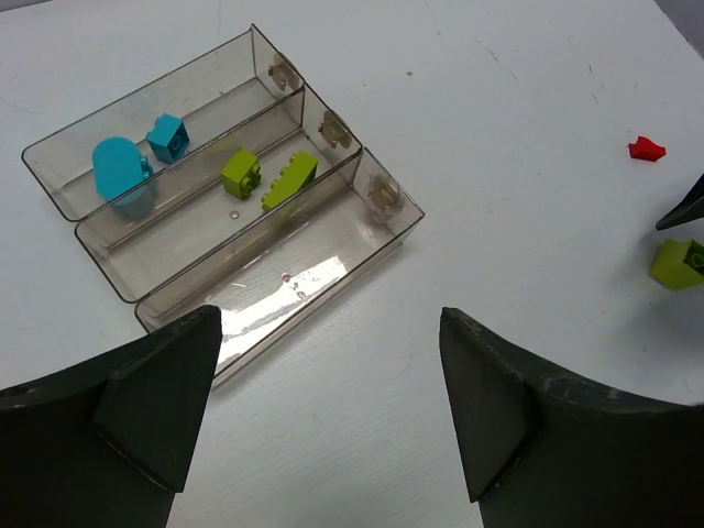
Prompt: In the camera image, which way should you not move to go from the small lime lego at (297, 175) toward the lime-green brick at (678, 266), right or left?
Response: left

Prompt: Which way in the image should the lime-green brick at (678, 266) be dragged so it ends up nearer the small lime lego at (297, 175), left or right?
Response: left

